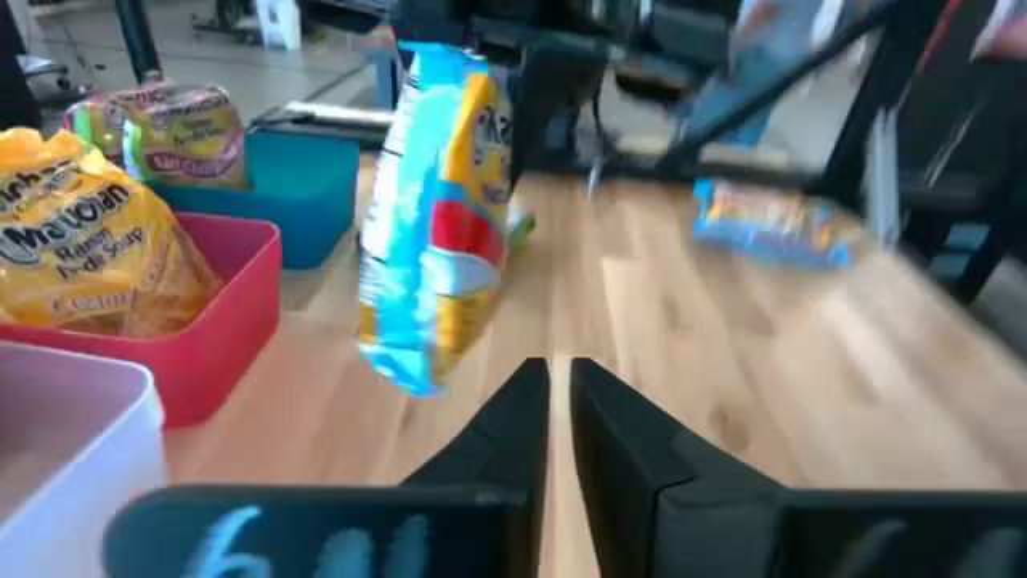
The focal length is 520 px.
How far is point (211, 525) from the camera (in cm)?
3.5
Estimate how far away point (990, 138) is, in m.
2.703
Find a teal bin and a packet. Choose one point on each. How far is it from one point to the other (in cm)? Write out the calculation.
Teal bin: at (300, 166), depth ≈ 47.9 cm
Packet: at (767, 223), depth ≈ 50.4 cm
Difference across the image ≈ 44.7 cm
Depth difference = 50.4 − 47.9 = 2.5 cm
Straight-line distance = √(difference across the image² + depth difference²) = √(44.7² + 2.5²) = 44.8 cm
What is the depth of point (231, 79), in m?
3.853
